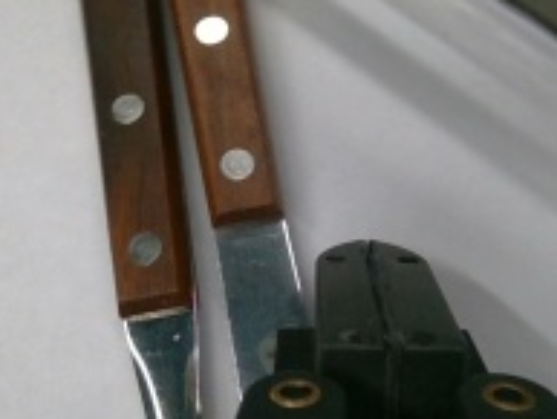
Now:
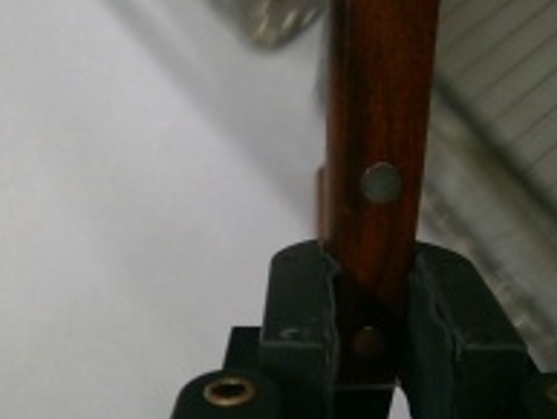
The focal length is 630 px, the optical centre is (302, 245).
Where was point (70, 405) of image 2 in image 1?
out of view
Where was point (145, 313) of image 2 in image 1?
out of view
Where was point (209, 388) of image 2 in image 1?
on the gripper
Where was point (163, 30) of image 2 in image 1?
out of view
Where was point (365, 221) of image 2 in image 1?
moved
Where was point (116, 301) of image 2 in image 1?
out of view
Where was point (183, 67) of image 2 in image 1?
out of view
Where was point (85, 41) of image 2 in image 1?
out of view
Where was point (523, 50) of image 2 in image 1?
out of view
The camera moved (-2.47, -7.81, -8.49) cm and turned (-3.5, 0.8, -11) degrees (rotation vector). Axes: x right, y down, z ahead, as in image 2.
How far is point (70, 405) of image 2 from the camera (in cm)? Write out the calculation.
Same point in image 1: out of view, so can't triangulate
Depth: about 20.0 cm
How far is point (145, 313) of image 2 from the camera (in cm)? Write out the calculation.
Same point in image 1: out of view, so can't triangulate
Depth: about 20.6 cm
